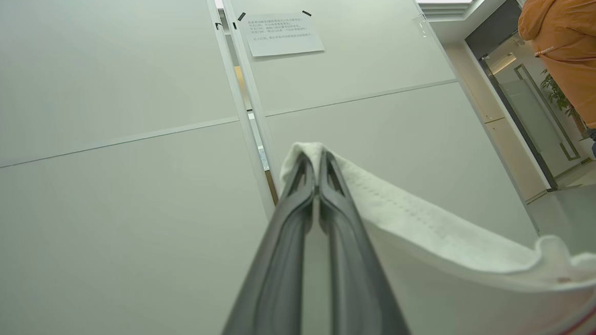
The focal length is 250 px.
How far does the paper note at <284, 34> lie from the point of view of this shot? Around 105.1 centimetres.
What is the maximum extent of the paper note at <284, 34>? Around 33.4 centimetres.
